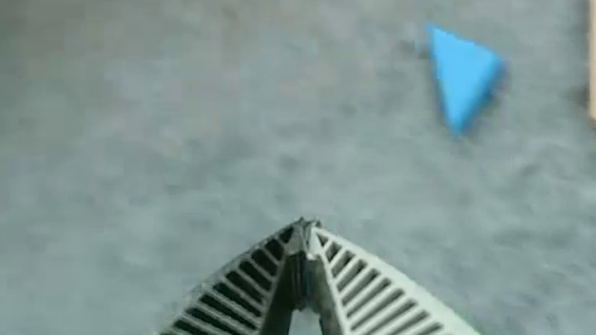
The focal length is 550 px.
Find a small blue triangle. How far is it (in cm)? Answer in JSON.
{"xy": [465, 74], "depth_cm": 20.4}
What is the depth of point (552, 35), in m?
0.20
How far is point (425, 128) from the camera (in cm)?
21.5
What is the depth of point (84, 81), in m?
0.33
